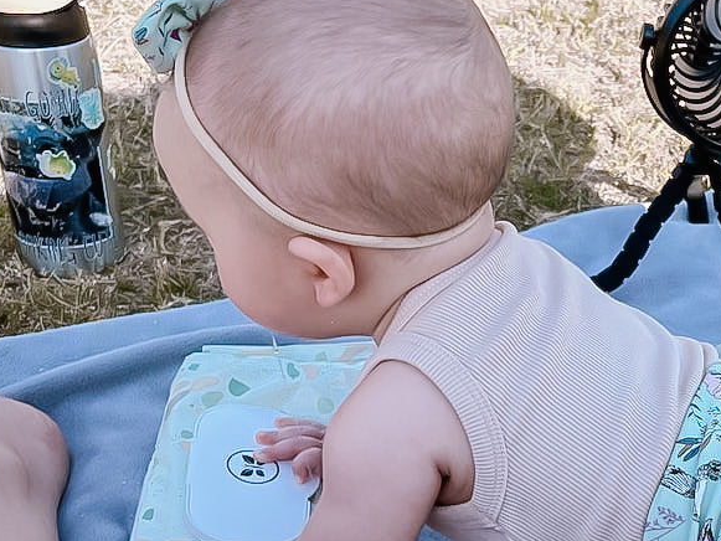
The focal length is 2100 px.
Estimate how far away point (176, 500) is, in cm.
104.1
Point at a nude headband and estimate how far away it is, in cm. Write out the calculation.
Position in the image: (173, 51)
Edge pixels: (145, 14), (376, 248)
Size in the image = sqrt((376 - 145)^2 + (248 - 14)^2) = 329 px
Real size: about 13.8 cm
Depth = focal length * real size / size in the image = 2100 * 13.8 / 329 = 88.1 cm
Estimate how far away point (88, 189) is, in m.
1.311
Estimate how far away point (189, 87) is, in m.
0.878
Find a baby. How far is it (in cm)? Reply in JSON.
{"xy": [568, 420], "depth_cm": 90.8}
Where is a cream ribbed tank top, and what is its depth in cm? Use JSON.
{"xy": [550, 416], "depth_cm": 90.3}
